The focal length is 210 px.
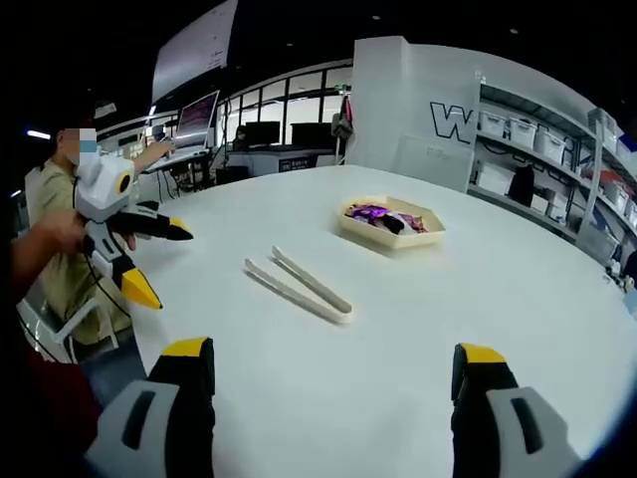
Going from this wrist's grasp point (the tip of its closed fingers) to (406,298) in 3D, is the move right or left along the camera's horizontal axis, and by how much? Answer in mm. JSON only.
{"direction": "right", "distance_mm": 74}

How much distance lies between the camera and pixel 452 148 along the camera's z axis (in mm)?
885

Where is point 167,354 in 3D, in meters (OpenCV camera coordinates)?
(-0.080, 0.052, 0.070)

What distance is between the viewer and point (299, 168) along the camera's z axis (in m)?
2.27

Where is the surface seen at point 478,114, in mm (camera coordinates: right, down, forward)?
(1321, -1212, 1232)

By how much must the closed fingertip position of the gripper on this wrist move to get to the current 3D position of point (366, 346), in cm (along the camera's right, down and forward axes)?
(2.0, 2.9, 4.0)

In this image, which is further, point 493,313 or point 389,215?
point 389,215

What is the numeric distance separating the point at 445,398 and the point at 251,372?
0.15 meters

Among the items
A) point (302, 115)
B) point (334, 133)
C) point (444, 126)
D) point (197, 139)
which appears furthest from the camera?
point (302, 115)

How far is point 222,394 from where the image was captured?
4.39 inches

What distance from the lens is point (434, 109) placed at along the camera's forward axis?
74.10 inches

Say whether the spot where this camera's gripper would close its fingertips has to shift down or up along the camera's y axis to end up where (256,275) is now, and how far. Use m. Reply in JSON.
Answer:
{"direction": "up", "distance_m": 0.023}

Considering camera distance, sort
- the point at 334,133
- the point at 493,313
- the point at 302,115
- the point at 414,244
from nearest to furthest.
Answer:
the point at 493,313
the point at 414,244
the point at 334,133
the point at 302,115

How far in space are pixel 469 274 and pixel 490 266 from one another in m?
0.07

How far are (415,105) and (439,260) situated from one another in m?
2.57

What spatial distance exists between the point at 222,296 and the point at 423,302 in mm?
225

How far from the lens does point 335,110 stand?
295.7cm

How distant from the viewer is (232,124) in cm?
438.7

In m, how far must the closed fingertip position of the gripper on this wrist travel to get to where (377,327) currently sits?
0.07

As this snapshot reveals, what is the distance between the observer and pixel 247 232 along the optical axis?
1.109ft

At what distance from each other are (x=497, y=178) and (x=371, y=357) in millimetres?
2205

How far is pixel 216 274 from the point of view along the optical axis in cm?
23.4

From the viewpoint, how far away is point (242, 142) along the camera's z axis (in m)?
2.59

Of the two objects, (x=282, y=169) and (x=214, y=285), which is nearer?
(x=214, y=285)

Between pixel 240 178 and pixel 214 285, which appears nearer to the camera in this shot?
pixel 214 285

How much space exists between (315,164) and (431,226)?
226.8 centimetres

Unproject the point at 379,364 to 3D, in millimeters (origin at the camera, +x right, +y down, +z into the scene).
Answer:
(40, 95, 150)
